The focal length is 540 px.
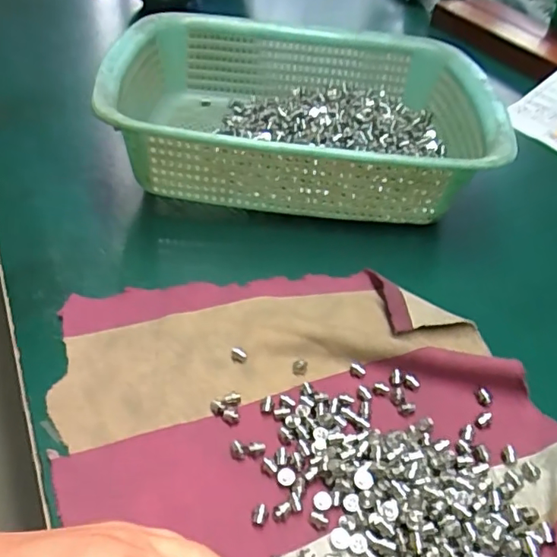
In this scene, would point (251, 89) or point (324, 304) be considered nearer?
point (324, 304)

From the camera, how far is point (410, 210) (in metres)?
0.392

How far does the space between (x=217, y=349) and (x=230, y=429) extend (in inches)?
2.16

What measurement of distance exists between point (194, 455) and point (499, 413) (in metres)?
0.166

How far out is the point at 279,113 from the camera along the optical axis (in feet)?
1.503

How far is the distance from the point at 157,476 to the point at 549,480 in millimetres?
194

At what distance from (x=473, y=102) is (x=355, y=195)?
4.76 inches

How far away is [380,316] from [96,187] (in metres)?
0.259

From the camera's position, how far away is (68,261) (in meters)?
0.381

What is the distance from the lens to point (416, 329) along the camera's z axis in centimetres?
33.6

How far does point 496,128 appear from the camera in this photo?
1.242ft

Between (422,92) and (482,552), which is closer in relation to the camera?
(482,552)

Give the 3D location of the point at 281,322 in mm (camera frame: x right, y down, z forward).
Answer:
(2, 27, 332)

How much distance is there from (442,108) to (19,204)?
0.363 metres

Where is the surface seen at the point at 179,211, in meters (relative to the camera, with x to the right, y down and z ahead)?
(-0.080, -0.054, 0.437)

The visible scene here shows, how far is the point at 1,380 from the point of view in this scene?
6.983 feet

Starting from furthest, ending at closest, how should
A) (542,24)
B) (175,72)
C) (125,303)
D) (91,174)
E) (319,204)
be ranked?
(542,24)
(175,72)
(91,174)
(319,204)
(125,303)

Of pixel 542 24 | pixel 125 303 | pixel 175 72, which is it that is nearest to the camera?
pixel 125 303

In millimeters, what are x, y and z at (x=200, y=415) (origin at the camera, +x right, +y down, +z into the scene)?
(-42, 74, 292)

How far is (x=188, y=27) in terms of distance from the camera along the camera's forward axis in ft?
1.657

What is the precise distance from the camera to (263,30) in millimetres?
482

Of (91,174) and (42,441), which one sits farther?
(91,174)

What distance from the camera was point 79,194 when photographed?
1.447ft
